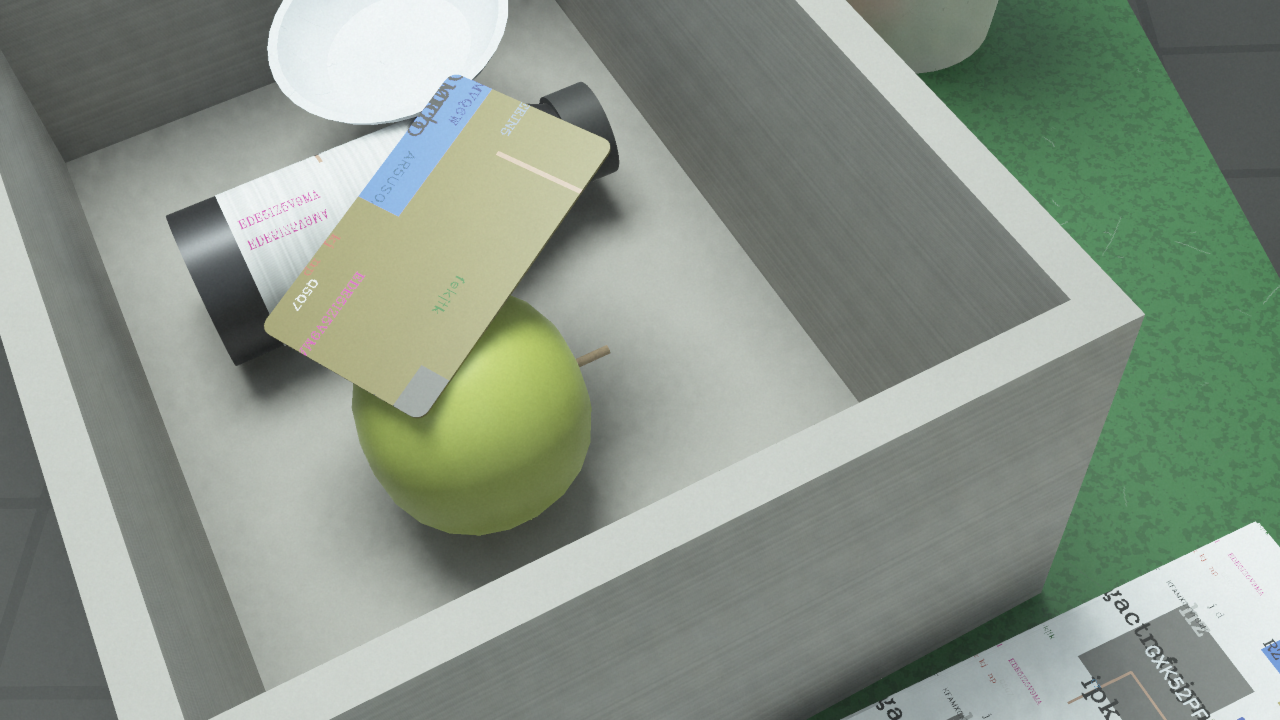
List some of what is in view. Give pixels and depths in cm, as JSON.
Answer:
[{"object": "bowl", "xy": [379, 53], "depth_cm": 44.0}]

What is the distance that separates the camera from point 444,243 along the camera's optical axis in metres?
0.354

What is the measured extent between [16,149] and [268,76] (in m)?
0.143

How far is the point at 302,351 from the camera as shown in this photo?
350 mm

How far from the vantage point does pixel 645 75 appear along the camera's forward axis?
45.5 centimetres

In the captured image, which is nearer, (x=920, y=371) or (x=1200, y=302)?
(x=920, y=371)

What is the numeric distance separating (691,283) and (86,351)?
0.598 feet

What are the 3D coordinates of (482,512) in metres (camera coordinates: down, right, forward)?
(0.038, -0.039, 0.350)

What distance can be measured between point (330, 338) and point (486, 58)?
0.367ft

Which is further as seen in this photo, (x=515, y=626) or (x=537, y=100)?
(x=537, y=100)

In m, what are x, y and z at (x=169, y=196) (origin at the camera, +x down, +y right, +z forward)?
(-0.055, -0.157, 0.468)

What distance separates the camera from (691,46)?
0.406 meters

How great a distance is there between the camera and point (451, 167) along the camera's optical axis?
363 millimetres

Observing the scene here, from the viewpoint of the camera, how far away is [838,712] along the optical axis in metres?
0.353

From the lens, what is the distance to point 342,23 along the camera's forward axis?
0.449 meters

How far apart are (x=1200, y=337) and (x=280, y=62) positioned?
0.288m

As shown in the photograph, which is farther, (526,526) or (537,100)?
(537,100)

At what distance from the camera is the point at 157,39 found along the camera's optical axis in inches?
18.23
